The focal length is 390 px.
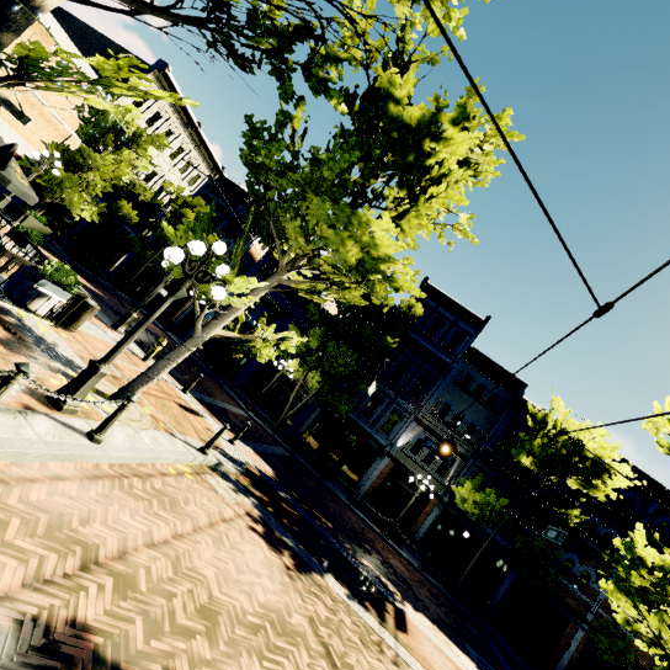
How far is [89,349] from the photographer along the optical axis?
1043 centimetres

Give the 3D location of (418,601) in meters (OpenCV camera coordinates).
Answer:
(2.88, 9.08, 13.43)

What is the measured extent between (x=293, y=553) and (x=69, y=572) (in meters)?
5.70

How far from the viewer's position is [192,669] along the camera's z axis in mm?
4033

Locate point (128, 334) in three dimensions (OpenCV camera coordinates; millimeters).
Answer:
(-3384, -22, 6678)

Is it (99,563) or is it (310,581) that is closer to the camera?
(99,563)

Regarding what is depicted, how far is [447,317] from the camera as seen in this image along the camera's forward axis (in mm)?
26791

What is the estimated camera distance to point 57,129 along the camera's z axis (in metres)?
24.7

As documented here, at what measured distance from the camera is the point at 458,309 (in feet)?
88.1

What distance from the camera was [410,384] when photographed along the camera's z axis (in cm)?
2617

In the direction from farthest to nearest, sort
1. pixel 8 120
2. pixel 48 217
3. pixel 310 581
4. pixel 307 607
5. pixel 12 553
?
pixel 48 217
pixel 8 120
pixel 310 581
pixel 307 607
pixel 12 553

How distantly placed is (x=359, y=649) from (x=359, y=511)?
13553 mm

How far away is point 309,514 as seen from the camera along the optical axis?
12.9m

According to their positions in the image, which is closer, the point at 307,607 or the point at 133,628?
the point at 133,628

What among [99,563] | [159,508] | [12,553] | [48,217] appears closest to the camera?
[12,553]

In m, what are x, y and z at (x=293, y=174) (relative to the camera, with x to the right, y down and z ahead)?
(-0.68, -2.75, 6.71)

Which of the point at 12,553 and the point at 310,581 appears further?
the point at 310,581

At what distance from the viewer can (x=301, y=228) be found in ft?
26.3

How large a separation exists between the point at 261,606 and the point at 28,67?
6842mm

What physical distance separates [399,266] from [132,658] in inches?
269

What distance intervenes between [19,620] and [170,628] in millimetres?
1553

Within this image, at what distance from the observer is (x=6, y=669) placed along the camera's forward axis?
287 centimetres

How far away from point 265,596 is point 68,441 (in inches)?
148
